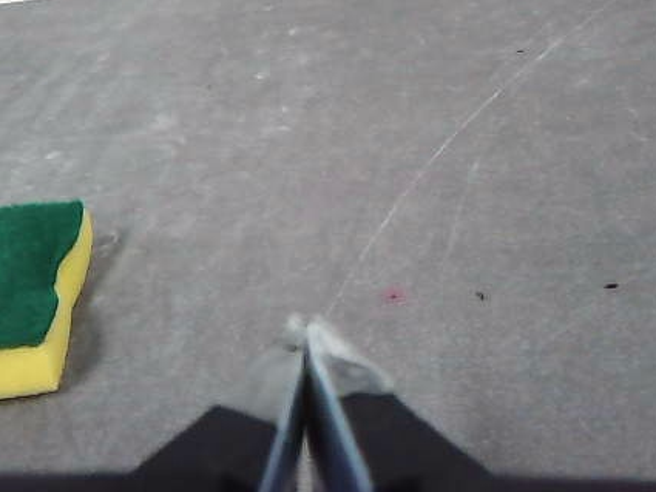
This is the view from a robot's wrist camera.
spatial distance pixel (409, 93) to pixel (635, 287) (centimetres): 21.4
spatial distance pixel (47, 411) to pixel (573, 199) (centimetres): 25.7
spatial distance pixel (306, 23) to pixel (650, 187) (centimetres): 34.1
